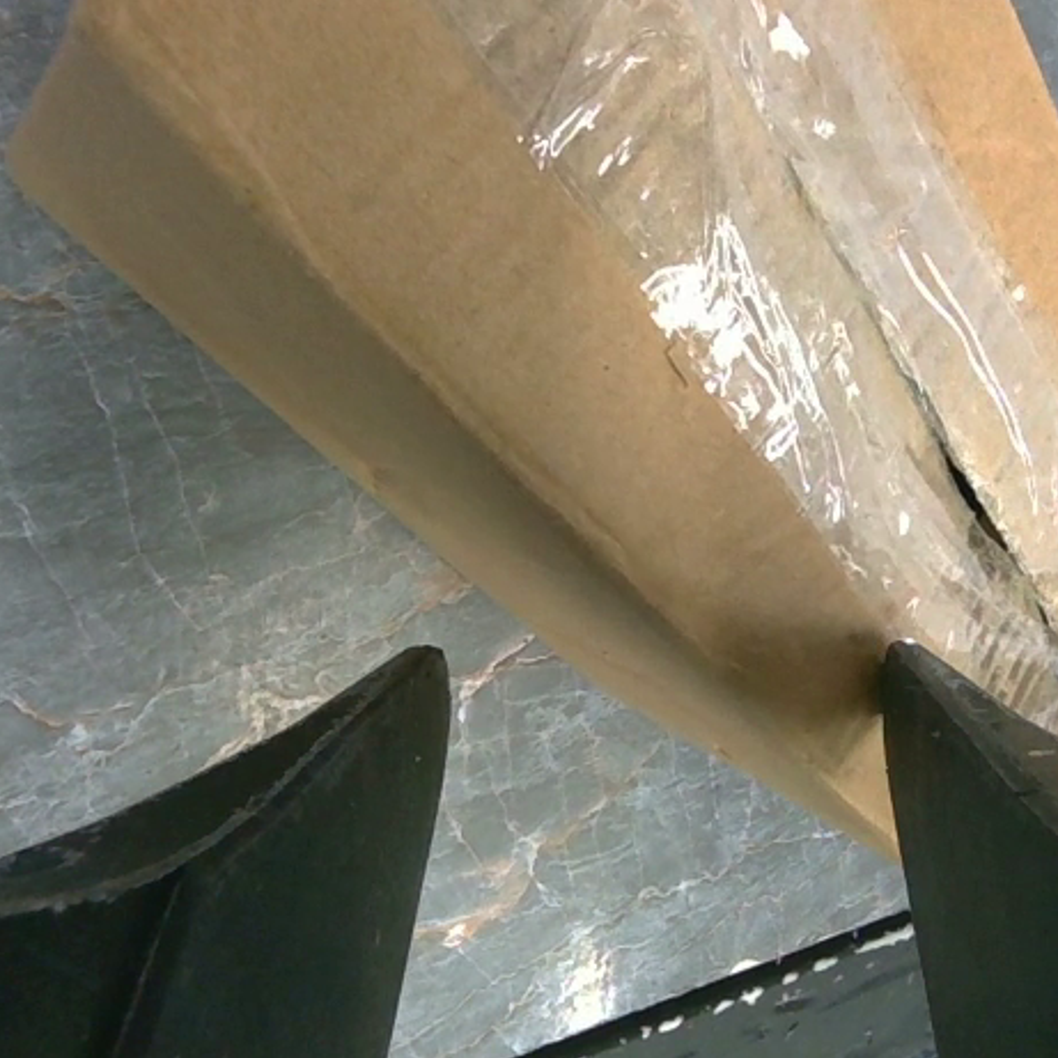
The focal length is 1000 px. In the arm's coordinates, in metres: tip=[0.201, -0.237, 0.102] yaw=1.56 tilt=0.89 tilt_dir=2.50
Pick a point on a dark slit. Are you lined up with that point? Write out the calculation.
Dark slit: pixel (971, 496)
Spot straight below the gripper: (659, 670)
Error right in the picture ≈ 0.040 m
Error up in the picture ≈ 0.025 m
Picture right, in the arm's axes = (cos(yaw), sin(yaw)) = (cos(1.56), sin(1.56)) = (0.011, 1.000)
Picture up, in the arm's axes = (-sin(yaw), cos(yaw)) = (-1.000, 0.011)
Move = error right × picture right + error up × picture up = 0.040 × (0.011, 1.000) + 0.025 × (-1.000, 0.011) = (-0.025, 0.040) m
Goal = tip + move = (0.201, -0.237) + (-0.025, 0.040) = (0.176, -0.197) m
Distance to move = √((-0.025)² + 0.040²) = 0.047 m
Lined up (within 0.02 m)? 0.047 ≥ 0.02, so no
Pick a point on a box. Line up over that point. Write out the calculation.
Box: pixel (441, 269)
Spot straight below the gripper: (659, 670)
Error right in the picture ≈ -0.042 m
Error up in the picture ≈ 0.056 m
Picture right, in the arm's axes = (cos(yaw), sin(yaw)) = (cos(1.56), sin(1.56)) = (0.011, 1.000)
Picture up, in the arm's axes = (-sin(yaw), cos(yaw)) = (-1.000, 0.011)
Move = error right × picture right + error up × picture up = -0.042 × (0.011, 1.000) + 0.056 × (-1.000, 0.011) = (-0.056, -0.041) m
Goal = tip + move = (0.201, -0.237) + (-0.056, -0.041) = (0.145, -0.278) m
Distance to move = √((-0.056)² + (-0.041)²) = 0.069 m
Already lined up (within 0.02 m)? 0.069 ≥ 0.02, so no
